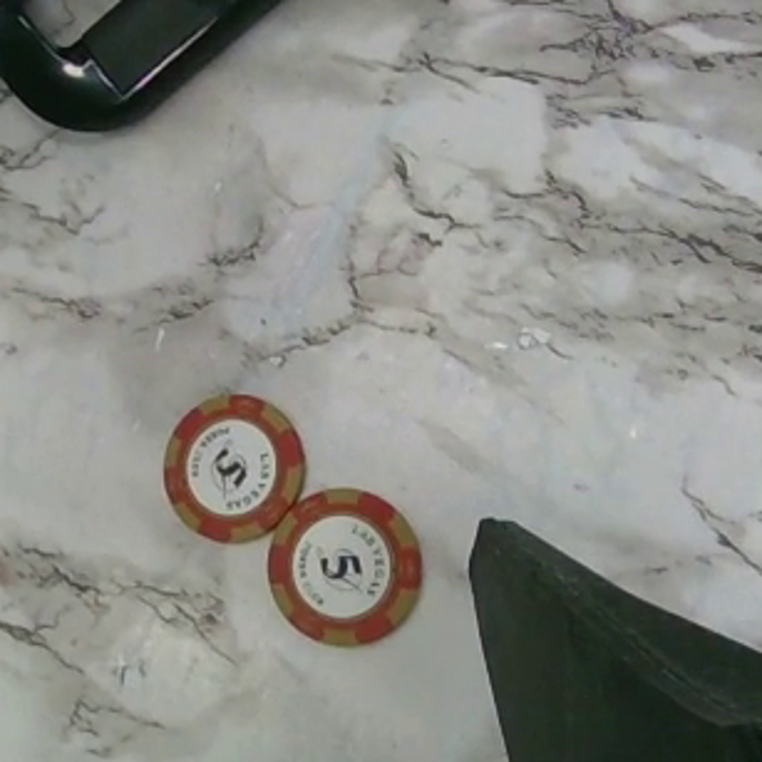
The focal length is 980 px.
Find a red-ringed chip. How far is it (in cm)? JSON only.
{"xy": [343, 552], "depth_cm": 24.9}
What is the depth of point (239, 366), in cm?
26.9
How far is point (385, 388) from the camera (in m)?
0.25
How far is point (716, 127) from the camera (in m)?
0.23
